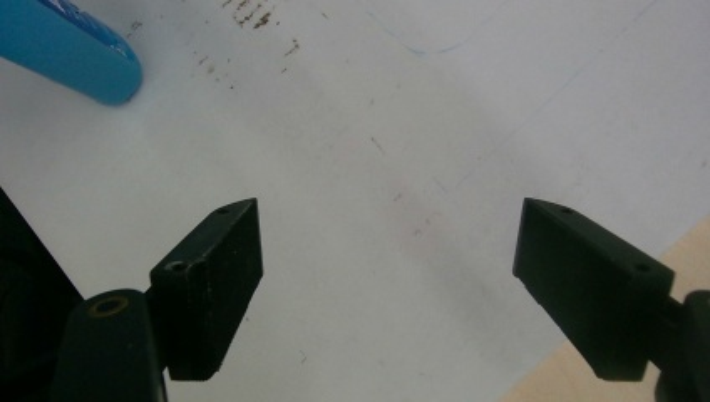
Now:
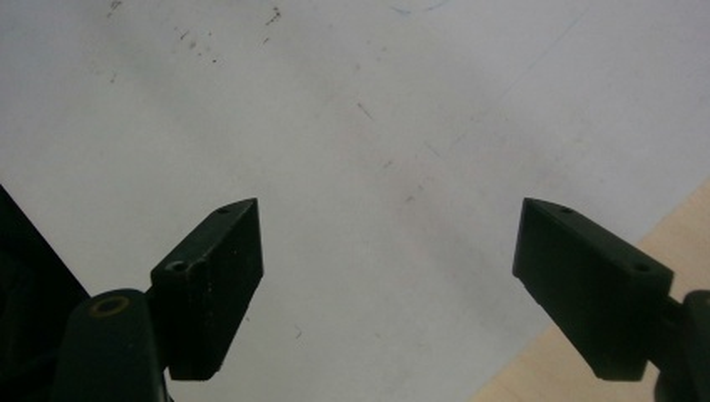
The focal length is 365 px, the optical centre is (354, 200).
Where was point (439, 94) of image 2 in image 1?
[449, 133]
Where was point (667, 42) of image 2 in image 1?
[660, 98]
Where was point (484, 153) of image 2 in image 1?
[490, 191]
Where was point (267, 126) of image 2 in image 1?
[281, 153]
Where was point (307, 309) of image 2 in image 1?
[313, 334]
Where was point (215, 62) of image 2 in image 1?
[232, 88]
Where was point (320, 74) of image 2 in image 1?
[335, 106]
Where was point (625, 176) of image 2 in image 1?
[620, 220]
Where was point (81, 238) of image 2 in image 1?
[88, 254]
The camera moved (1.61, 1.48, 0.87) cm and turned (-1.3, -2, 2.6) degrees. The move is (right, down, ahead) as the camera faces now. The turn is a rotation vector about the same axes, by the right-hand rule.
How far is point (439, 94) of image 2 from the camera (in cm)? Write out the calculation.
Match in image 1: (449, 133)
Lens distortion: small
With the camera's turn undone = (449, 133) rotated by (1.3, 2, -2.6) degrees = (460, 119)
Parallax in y = 119 - 94 = 25 px
Pixels from centre = 119 - 200 = -81 px
Depth = (focal length * move down - pixels from centre * move ahead) / parallax = (365 * 1.48 - (-81) * 0.87) / 25 = (540.2 - (-70.47)) / 25 = 610.67 / 25 = 24.4 cm
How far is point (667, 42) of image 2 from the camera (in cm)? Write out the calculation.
Match in image 1: (660, 98)
Lens distortion: small
With the camera's turn undone = (660, 98) rotated by (1.3, 2, -2.6) degrees = (679, 71)
Parallax in y = 71 - 42 = 29 px
Pixels from centre = 71 - 200 = -129 px
Depth = (focal length * move down - pixels from centre * move ahead) / parallax = (365 * 1.48 - (-129) * 0.87) / 29 = (540.2 - (-112.23)) / 29 = 652.43 / 29 = 22.5 cm
